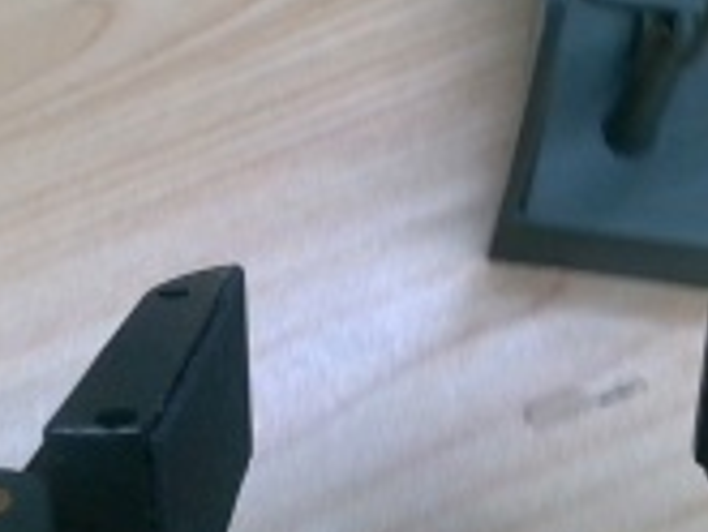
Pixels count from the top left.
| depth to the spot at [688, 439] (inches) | 5.8 |
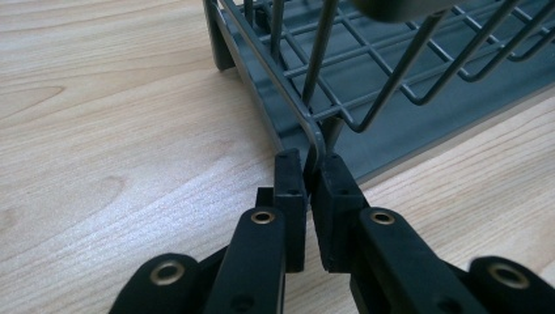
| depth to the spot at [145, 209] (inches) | 4.7 |
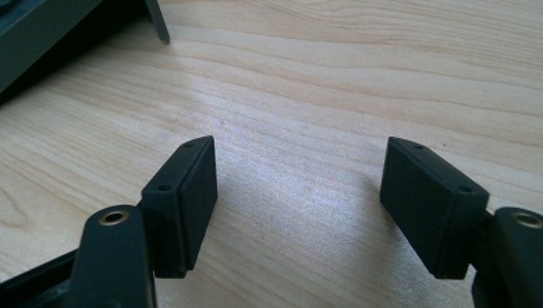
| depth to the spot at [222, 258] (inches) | 3.8 |
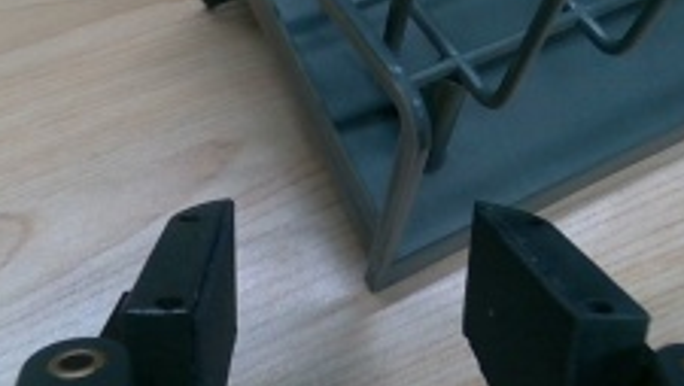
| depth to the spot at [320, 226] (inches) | 5.9 |
